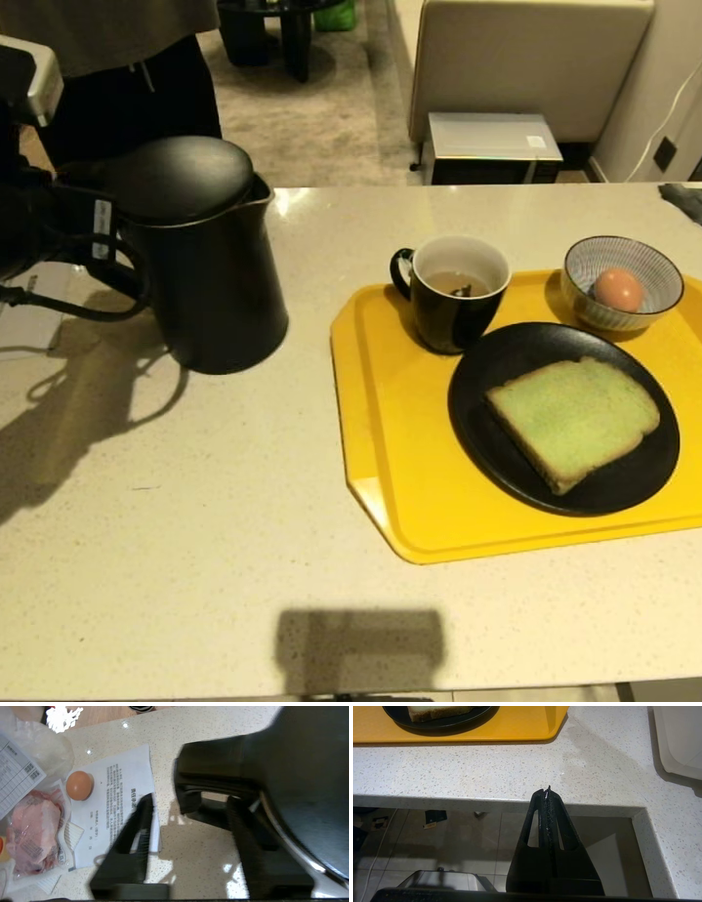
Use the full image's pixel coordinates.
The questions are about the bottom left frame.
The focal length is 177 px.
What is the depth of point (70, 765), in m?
0.392
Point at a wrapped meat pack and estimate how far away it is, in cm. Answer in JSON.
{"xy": [33, 833], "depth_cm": 31.2}
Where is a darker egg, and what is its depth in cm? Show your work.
Location: (79, 785)
Edges: (74, 800), (84, 771)
Size in pixels = √((84 − 74)² + (800 − 771)²) = 31 px
True size ≈ 5.8 cm
Distance from the camera = focal length × true size ÷ size in pixels = 177 × 5.8 ÷ 31 = 33.1 cm
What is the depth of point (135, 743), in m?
0.359
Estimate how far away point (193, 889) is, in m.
0.250
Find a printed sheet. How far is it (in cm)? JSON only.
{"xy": [122, 787], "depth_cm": 33.4}
